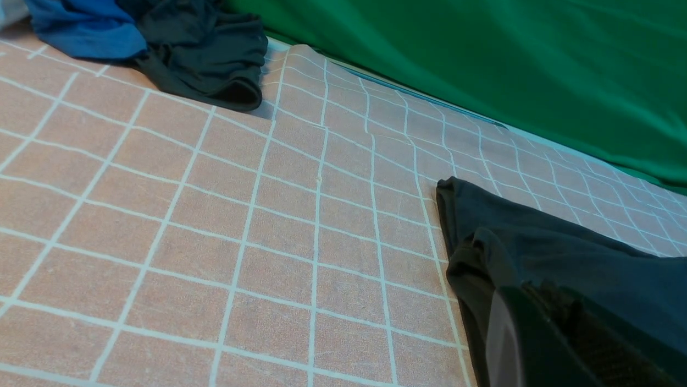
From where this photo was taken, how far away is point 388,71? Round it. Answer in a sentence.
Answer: The scene depth at point 388,71 is 24 inches.
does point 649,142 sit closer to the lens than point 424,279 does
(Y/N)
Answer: N
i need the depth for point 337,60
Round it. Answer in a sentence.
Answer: The distance from the camera to point 337,60 is 24 inches.
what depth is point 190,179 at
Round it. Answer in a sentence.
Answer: Point 190,179 appears at a camera distance of 13 inches.
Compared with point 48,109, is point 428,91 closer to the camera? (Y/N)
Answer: N
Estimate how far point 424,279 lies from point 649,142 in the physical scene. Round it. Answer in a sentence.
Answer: Point 424,279 lies at a distance from point 649,142 of about 20 inches.
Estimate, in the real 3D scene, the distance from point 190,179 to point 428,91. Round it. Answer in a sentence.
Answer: The distance separating point 190,179 and point 428,91 is roughly 15 inches.
